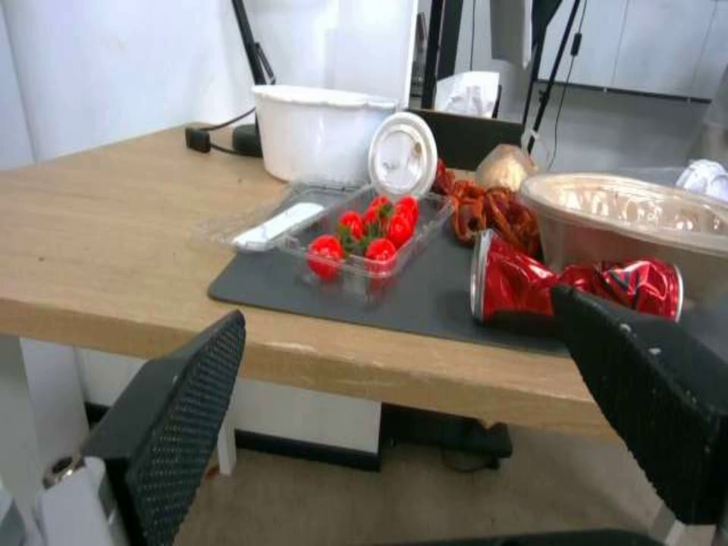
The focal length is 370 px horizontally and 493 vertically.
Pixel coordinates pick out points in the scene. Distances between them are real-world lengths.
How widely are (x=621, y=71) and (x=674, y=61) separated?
0.31 meters

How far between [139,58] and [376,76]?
20.85 inches

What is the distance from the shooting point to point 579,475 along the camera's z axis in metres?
1.19

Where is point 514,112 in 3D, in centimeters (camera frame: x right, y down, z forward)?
(101.6, -86.9, 252.6)

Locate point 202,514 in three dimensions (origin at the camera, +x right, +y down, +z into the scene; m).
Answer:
(-0.429, 0.456, 0.957)

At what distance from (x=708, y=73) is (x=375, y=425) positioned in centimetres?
276.7

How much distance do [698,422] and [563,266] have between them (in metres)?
0.27

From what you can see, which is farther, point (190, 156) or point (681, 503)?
point (190, 156)

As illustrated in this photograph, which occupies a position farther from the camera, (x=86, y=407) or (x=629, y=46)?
(x=629, y=46)

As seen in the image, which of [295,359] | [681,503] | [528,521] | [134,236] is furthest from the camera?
[528,521]

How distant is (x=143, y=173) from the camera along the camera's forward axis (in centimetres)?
49.2

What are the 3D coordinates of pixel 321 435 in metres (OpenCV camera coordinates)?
(-0.131, 0.343, 1.094)

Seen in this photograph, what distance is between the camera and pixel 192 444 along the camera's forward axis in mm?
86

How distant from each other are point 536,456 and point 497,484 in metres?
0.20

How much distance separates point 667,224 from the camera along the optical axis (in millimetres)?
350

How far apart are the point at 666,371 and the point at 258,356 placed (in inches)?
8.11

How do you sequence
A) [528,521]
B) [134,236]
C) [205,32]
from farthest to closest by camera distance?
[528,521], [205,32], [134,236]

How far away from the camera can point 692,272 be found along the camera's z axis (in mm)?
267

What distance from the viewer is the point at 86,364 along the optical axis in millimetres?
1073

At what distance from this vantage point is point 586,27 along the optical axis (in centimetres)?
226.4

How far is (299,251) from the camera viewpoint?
0.910 ft

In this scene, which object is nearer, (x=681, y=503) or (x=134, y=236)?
(x=681, y=503)

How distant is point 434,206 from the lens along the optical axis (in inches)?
16.41
